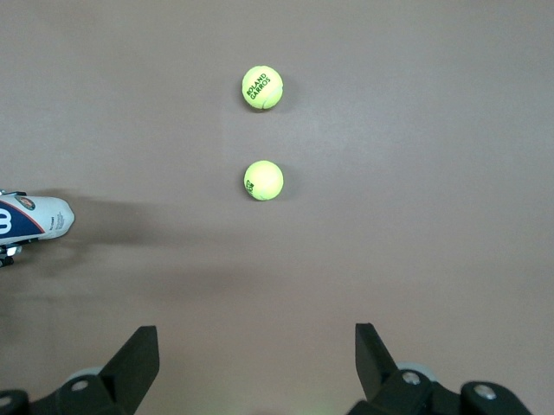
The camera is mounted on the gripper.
Pixel (x=313, y=392) sits deeper in the scene than pixel (x=51, y=235), by 4 inches.
The distance between the camera and pixel (x=50, y=84) comes out to 23 inches.
From the lens, pixel (x=199, y=181) is about 24 inches away.
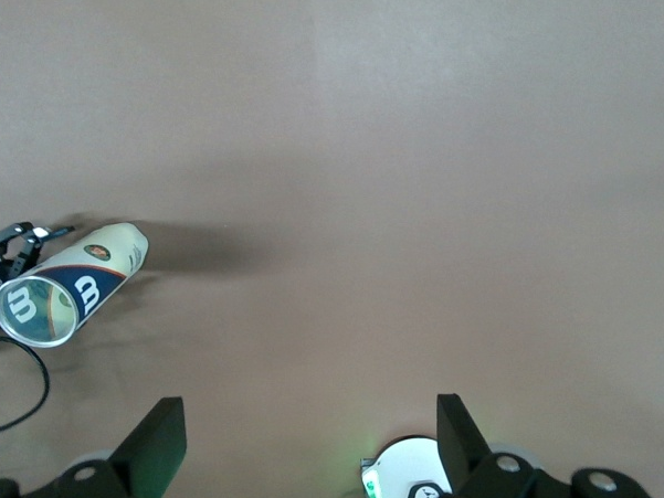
Pixel (x=111, y=398) sits deeper in the scene than pixel (x=66, y=23), by 7 inches.
The distance between the camera and pixel (x=430, y=438) comes out to 29 inches.
From the lens, pixel (x=198, y=378) is about 27 inches away.
